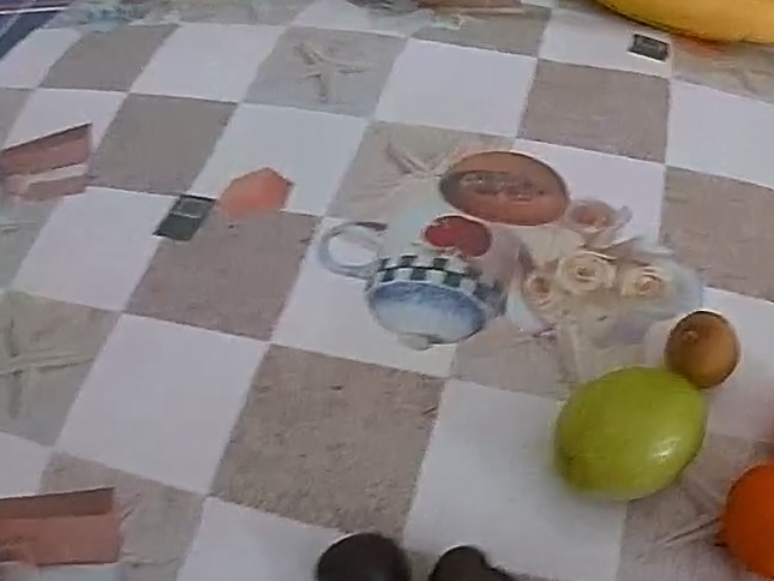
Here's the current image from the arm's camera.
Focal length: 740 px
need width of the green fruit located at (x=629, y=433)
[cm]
4.6 cm
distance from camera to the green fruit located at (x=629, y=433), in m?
Close to 0.208 m.
